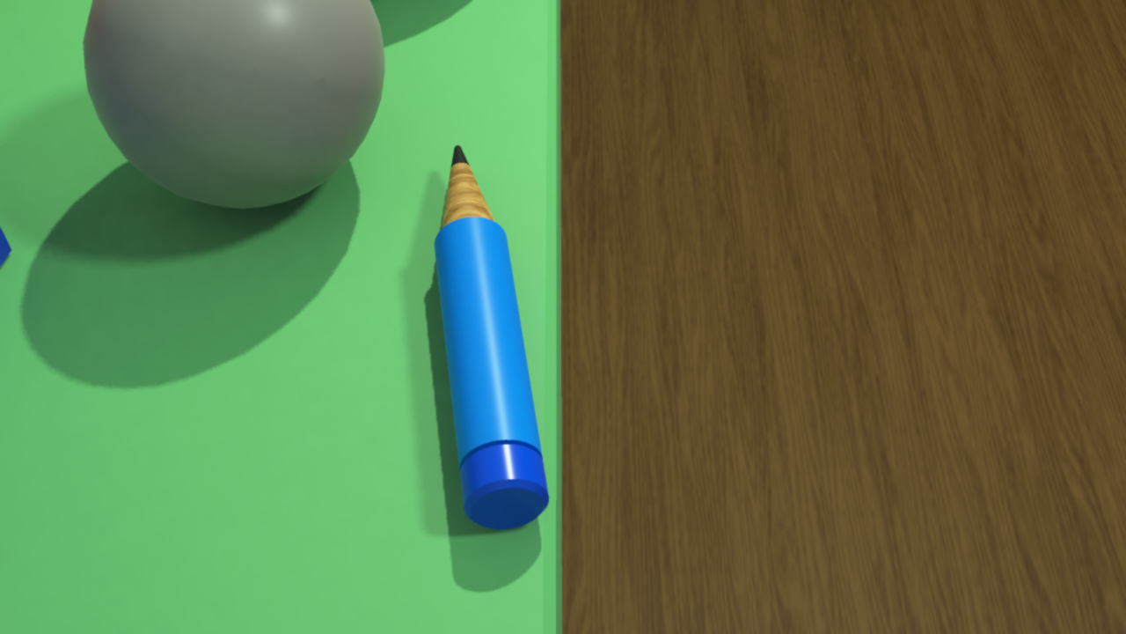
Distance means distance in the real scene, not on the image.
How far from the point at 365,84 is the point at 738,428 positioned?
0.776m

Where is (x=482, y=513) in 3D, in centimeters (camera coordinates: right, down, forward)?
(-1.3, 3.2, 22.6)

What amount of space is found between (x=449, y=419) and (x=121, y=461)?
58 millimetres

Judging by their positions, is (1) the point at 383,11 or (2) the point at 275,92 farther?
(1) the point at 383,11

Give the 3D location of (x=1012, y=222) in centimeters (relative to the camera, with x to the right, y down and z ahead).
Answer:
(36.7, -7.7, 113.3)

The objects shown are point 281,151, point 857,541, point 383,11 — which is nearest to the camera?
point 281,151

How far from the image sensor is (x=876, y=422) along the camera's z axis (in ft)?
3.305

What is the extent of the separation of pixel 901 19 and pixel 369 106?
44.55 inches

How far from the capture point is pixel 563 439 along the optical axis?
100.8 cm

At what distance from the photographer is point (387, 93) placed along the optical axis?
306 millimetres

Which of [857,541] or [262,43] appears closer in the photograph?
[262,43]

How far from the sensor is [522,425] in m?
0.230

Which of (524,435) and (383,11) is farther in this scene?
(383,11)

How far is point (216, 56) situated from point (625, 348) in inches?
32.66

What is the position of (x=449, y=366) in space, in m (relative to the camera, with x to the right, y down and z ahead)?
(-0.020, 0.009, 0.243)

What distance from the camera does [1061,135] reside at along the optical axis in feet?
3.934

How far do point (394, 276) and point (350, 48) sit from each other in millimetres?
44

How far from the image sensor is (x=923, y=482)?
3.190ft

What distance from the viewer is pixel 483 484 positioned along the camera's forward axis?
0.221 meters

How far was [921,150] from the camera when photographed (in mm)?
1193

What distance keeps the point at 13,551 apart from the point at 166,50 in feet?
0.292

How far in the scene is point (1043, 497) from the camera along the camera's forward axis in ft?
3.152

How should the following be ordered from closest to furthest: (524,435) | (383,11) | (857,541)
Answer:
(524,435), (383,11), (857,541)
